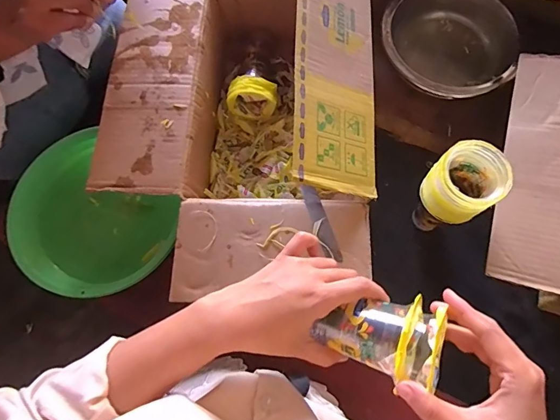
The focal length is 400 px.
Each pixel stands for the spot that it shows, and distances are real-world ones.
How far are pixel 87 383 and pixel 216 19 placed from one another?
515 millimetres

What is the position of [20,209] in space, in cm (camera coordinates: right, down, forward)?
(-34.3, -0.4, 55.7)

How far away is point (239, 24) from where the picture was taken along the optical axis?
0.632m

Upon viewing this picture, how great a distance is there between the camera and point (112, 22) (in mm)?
663

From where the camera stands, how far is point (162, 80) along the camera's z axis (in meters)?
0.539

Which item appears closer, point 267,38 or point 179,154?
point 179,154

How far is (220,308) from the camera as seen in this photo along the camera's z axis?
1.030 feet

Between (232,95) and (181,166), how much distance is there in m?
0.154

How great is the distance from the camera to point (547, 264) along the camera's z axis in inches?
18.07

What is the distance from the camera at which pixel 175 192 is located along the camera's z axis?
508mm

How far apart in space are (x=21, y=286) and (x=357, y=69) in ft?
4.445

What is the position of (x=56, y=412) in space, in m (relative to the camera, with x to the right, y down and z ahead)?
(-0.164, 0.148, 0.321)

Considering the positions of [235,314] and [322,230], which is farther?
[322,230]

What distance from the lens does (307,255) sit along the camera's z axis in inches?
14.11

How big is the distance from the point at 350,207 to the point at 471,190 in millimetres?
153

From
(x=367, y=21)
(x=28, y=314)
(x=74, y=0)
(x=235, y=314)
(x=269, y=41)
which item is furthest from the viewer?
(x=28, y=314)

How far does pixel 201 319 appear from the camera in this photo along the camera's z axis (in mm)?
310

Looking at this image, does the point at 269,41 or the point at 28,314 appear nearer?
the point at 269,41

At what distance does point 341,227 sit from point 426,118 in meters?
0.304

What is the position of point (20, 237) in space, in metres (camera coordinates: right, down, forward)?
(-0.330, 0.031, 0.538)

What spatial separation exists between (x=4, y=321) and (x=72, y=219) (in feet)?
3.317

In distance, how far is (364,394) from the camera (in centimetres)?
57.2

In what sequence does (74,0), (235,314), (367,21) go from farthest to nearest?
(367,21) > (74,0) > (235,314)
